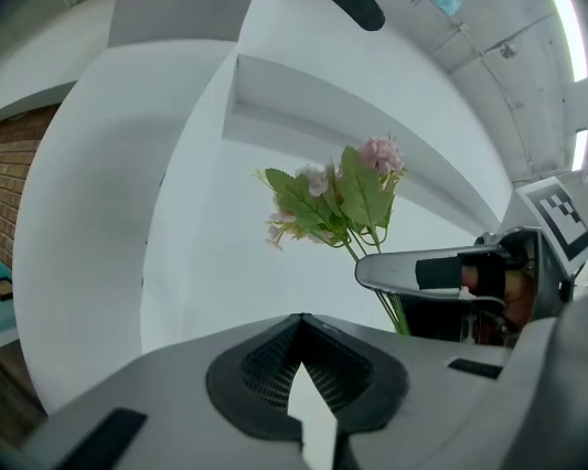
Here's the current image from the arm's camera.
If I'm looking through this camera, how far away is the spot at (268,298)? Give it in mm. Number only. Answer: 392
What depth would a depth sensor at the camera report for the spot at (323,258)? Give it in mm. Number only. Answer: 438
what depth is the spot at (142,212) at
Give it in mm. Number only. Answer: 184
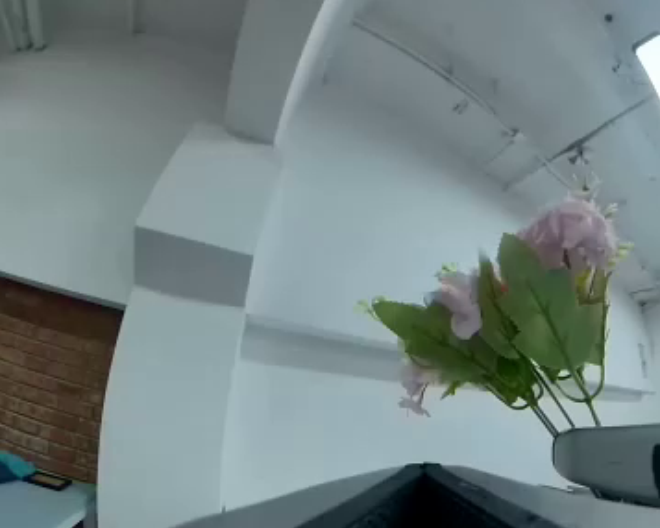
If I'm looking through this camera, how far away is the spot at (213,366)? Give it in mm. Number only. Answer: 682
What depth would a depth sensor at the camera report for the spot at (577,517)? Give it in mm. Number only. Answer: 32
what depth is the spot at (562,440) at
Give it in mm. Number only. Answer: 76
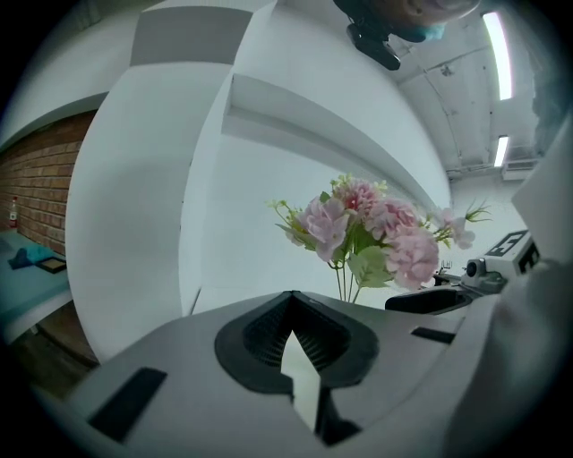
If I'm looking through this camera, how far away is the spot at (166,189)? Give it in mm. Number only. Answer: 222
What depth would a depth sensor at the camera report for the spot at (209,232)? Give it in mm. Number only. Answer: 416
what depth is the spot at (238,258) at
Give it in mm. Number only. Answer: 456
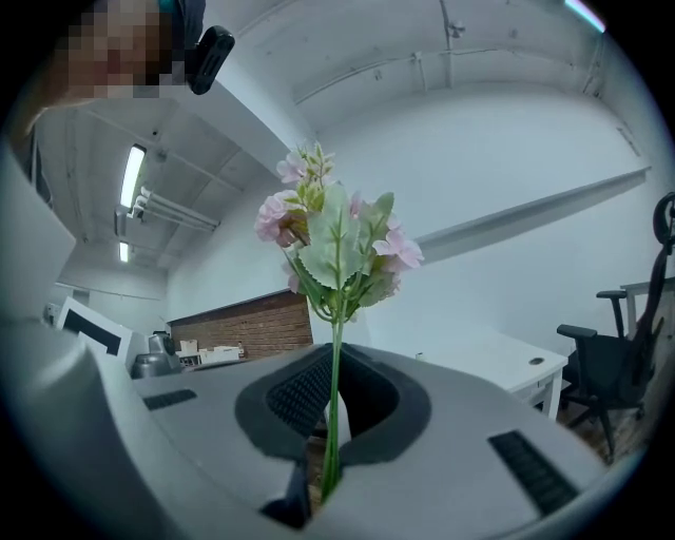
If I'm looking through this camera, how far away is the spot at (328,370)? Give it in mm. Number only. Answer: 87
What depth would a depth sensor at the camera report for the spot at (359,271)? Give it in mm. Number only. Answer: 106
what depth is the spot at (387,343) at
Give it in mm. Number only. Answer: 784
